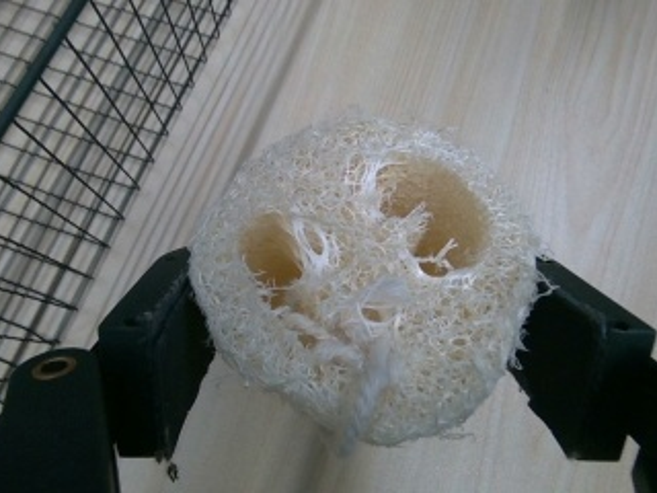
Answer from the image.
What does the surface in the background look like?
It is a pale, light-coloured surface with a wood-grain pattern.
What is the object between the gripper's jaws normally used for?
It is normally used for scrubbing, such as washing the skin or cleaning surfaces.
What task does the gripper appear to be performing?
The gripper appears to be holding a pale, fibrous, porous object between its two jaws.
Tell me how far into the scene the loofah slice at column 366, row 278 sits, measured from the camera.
6.4 centimetres
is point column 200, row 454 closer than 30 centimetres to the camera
yes
